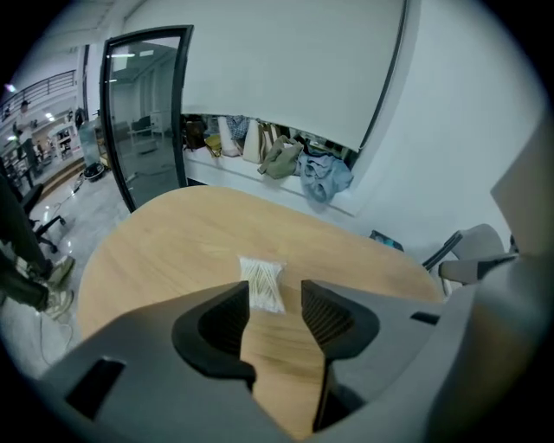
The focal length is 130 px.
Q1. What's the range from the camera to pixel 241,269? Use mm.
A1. 208

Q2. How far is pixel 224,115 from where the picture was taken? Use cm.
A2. 78

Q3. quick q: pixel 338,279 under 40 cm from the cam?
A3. Yes

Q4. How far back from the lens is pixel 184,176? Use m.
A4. 0.57

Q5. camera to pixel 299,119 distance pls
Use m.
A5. 0.69

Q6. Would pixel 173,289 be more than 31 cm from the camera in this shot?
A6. No

